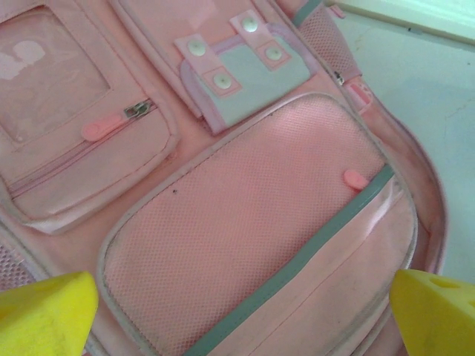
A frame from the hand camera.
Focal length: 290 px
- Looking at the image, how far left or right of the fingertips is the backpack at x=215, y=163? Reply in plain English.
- Something like 1.9 centimeters left.
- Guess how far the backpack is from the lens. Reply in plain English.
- It's roughly 21.0 centimeters from the lens.
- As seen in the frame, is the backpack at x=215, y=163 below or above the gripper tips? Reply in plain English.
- In the frame, the backpack at x=215, y=163 is above the gripper tips.
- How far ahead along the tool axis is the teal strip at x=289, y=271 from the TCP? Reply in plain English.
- 7.7 centimeters or so.
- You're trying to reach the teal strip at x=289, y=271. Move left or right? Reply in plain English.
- Looks like right.
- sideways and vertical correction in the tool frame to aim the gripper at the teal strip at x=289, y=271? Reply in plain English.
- Move the gripper 3.2 centimeters right and 7.0 centimeters down.
